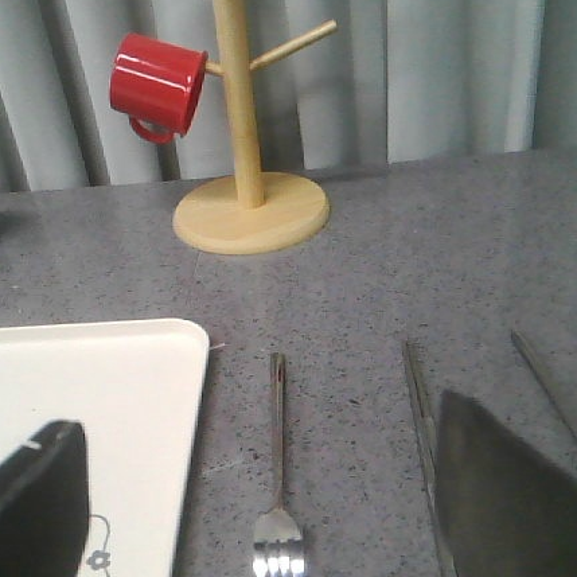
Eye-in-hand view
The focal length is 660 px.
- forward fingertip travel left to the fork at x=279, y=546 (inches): 6.4
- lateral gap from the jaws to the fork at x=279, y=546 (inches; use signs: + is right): 0.3
